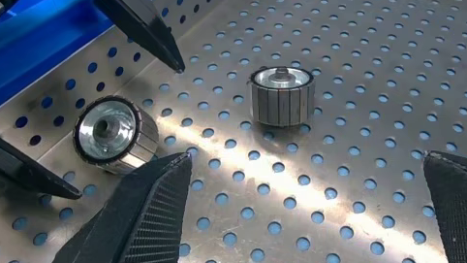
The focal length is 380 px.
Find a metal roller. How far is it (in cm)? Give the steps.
Position in the image: (282, 89)
Endpoints: (251, 97), (313, 97)
Size in the image = 313 - 251 = 62 px
Physical size ≈ 3.7 cm
Depth = focal length · physical size / size in the image = 380 · 3.7 / 62 = 22.7 cm
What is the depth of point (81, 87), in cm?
21.7
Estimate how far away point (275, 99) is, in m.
0.211
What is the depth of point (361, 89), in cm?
25.9
